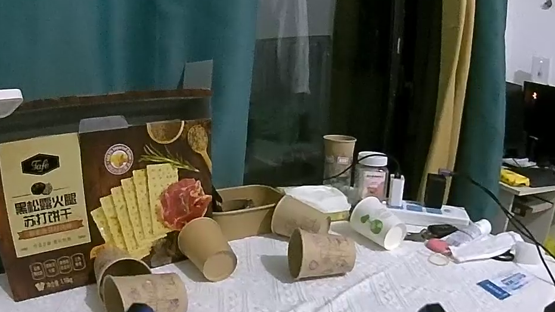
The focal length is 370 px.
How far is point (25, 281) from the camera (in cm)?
39.8
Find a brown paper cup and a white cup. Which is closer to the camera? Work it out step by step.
Brown paper cup: at (204, 243), depth: about 50.6 cm
White cup: at (372, 219), depth: about 61.8 cm
Compare the depths: 50.6 < 61.8
Closer to the camera: brown paper cup
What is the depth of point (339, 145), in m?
0.795
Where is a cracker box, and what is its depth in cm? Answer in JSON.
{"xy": [78, 173], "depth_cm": 41.6}
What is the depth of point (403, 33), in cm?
115.9
